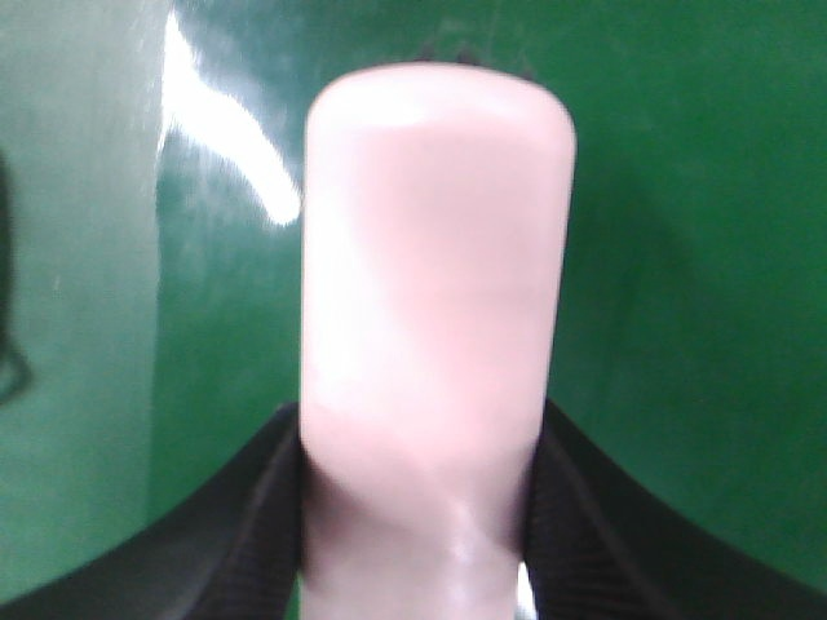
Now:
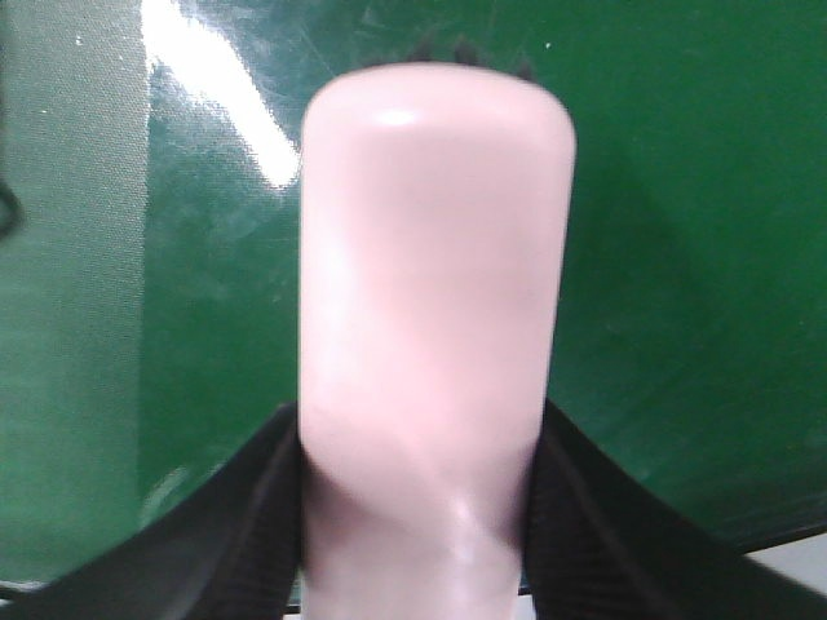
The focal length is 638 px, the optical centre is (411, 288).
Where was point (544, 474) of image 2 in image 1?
on the gripper
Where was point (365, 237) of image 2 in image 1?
moved
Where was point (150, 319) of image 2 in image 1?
[157, 477]
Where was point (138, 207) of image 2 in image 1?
[147, 369]
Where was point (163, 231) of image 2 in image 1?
[171, 393]
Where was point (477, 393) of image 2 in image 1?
moved
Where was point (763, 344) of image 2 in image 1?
[770, 504]
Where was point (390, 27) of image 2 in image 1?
hidden
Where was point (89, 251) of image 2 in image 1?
[98, 411]
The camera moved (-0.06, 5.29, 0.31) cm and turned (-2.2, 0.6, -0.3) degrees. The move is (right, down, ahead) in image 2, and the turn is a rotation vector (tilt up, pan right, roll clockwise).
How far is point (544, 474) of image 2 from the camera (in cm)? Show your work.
In image 1: it moves with the camera, so can't triangulate
Depth by eye: about 10.4 cm
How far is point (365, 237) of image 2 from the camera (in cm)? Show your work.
In image 1: it moved, so can't triangulate
Depth by eye: about 9.3 cm
